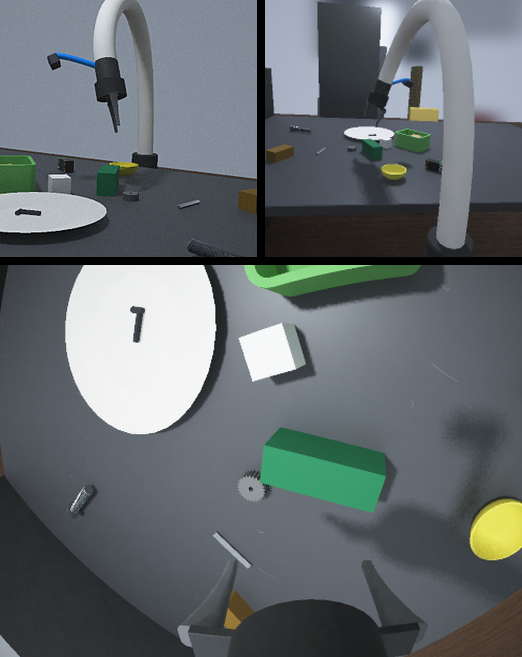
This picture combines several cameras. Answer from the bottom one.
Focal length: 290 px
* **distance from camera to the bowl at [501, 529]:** 0.253m
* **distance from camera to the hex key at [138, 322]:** 0.300m
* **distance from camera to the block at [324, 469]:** 0.253m
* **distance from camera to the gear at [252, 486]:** 0.334m
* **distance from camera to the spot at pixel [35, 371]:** 0.427m
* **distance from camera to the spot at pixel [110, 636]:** 0.568m
